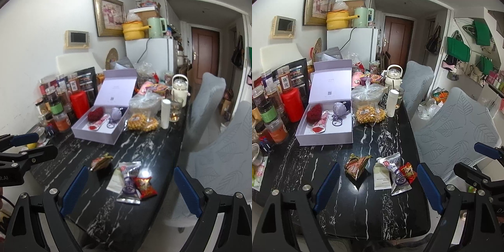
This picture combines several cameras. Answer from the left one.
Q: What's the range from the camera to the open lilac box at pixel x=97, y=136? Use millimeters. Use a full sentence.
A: Seen from the camera, the open lilac box at pixel x=97, y=136 lies at a depth of 491 mm.
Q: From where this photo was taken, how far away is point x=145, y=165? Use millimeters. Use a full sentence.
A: The camera is separated from point x=145, y=165 by 389 mm.
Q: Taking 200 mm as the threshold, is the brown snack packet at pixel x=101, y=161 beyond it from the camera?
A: Yes
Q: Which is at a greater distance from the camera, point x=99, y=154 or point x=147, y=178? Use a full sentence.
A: For point x=99, y=154 versus point x=147, y=178, the deeper object is point x=99, y=154.
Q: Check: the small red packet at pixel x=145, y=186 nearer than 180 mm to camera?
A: No
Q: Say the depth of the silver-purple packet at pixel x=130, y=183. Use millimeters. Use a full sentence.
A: The camera is separated from the silver-purple packet at pixel x=130, y=183 by 289 mm.
